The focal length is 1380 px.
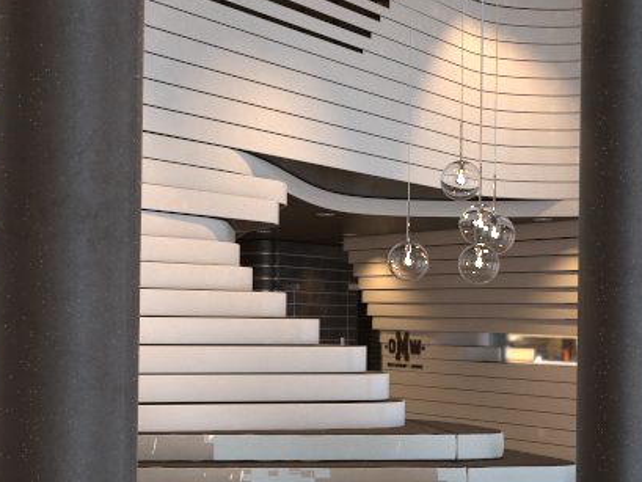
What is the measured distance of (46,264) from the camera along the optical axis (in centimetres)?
306

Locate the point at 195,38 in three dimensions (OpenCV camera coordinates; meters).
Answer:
(-0.90, -1.45, 9.96)

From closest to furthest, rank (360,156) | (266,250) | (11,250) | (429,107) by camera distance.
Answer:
1. (11,250)
2. (360,156)
3. (429,107)
4. (266,250)

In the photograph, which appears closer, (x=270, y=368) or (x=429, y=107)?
(x=270, y=368)

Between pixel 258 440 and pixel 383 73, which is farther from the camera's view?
pixel 383 73

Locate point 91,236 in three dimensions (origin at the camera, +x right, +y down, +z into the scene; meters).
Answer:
(-0.52, -0.01, 3.09)

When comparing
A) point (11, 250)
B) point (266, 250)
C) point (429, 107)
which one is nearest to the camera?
point (11, 250)

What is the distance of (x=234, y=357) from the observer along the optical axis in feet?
29.2

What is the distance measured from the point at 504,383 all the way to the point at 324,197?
441 cm

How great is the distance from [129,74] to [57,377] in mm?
719

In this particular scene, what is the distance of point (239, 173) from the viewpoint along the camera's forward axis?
1053 cm

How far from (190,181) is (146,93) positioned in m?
0.79

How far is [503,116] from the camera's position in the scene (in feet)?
48.6

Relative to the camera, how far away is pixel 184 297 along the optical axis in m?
9.02

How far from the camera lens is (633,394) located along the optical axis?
6933 millimetres

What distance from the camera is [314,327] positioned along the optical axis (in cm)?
954

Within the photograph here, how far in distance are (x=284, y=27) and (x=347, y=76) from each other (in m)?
1.10

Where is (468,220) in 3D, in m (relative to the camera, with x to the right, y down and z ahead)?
(0.59, -0.08, 5.83)

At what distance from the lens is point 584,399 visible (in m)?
7.03

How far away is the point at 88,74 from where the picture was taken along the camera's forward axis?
10.2ft

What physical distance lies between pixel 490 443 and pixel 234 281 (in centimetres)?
205

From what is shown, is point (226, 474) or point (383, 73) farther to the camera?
point (383, 73)

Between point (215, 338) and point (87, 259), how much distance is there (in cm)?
595
